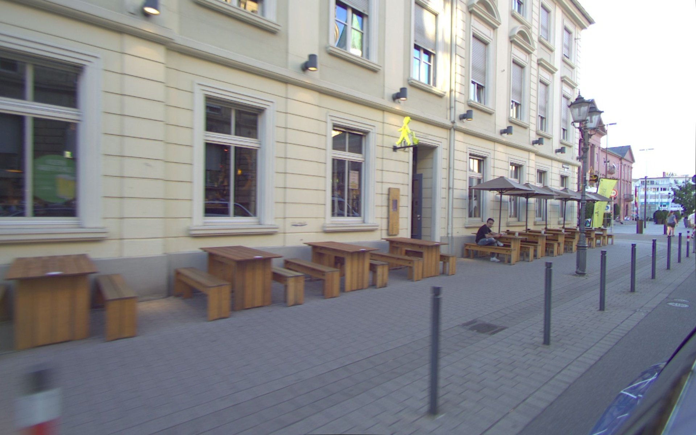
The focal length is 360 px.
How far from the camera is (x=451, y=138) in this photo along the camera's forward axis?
1123 cm

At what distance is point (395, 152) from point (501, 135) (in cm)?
559

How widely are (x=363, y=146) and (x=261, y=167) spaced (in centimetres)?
298

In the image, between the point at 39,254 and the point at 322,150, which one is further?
the point at 322,150

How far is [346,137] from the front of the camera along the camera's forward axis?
28.8ft

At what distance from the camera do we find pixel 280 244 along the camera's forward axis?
735cm

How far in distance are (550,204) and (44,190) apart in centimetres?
1806

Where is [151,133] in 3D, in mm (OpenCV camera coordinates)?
(-3023, -1202, 5665)

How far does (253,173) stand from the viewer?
7615 mm

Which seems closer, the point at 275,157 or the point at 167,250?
the point at 167,250

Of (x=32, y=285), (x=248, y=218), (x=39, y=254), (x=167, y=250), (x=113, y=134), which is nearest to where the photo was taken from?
(x=32, y=285)

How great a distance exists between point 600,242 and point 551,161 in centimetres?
480

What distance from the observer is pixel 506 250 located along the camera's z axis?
1057 cm

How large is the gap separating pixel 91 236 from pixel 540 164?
16.5 metres

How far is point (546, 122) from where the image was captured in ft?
54.6

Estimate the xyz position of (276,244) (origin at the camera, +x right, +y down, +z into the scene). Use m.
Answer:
(-1.35, 0.60, 7.29)

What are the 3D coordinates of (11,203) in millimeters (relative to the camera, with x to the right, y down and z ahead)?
(-4813, -136, 5225)

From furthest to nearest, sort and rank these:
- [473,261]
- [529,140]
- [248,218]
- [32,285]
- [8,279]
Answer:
[529,140]
[473,261]
[248,218]
[32,285]
[8,279]

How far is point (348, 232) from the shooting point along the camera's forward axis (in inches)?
337

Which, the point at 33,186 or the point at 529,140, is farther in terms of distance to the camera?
the point at 529,140

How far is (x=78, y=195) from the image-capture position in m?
5.20

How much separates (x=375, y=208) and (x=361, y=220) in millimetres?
464

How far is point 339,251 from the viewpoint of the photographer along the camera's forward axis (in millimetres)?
6876
